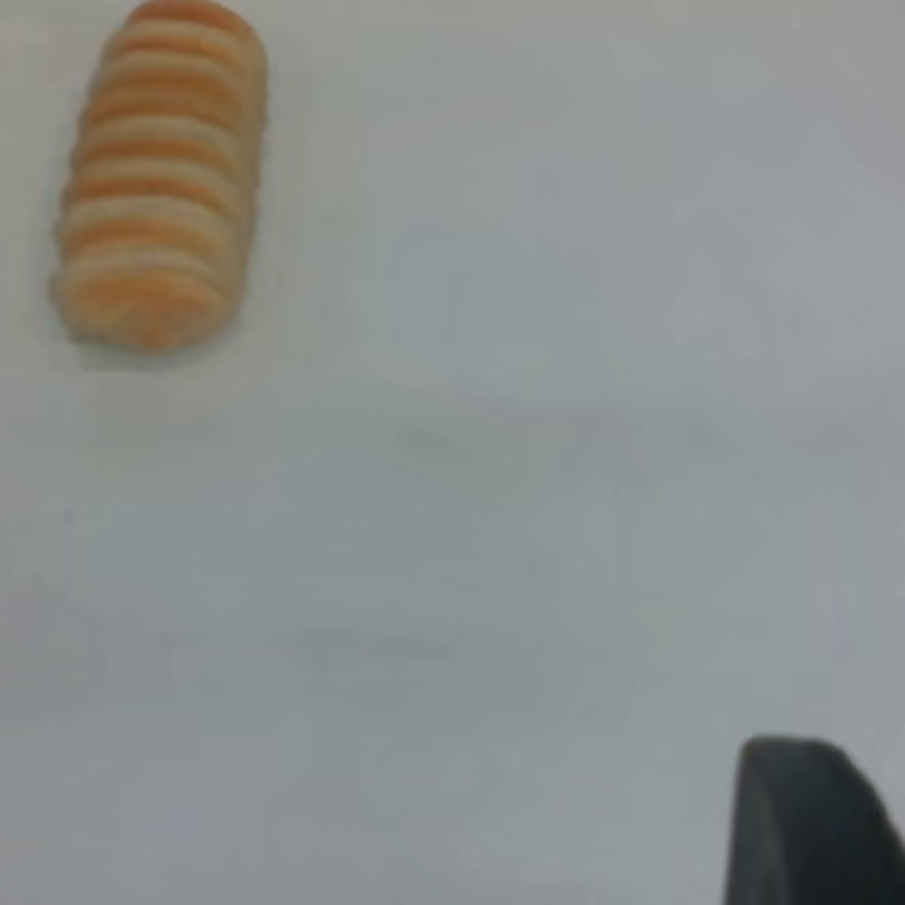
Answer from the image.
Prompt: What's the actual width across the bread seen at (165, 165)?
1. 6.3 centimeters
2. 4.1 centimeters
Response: 1

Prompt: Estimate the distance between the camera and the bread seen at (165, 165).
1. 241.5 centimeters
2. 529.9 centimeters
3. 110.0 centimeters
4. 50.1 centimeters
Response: 4

